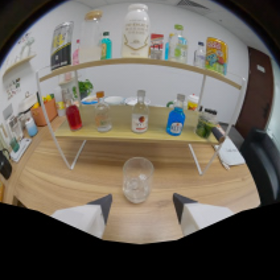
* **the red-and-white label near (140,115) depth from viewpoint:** 24.4 centimetres
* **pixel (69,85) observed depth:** 126.7 centimetres
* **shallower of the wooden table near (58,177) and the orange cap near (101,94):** The orange cap
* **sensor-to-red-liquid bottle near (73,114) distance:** 24.7 centimetres
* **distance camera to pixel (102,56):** 23.9 centimetres
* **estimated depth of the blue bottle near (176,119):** 24.7 centimetres
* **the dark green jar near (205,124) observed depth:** 25.0 centimetres
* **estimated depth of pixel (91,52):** 15.6 centimetres
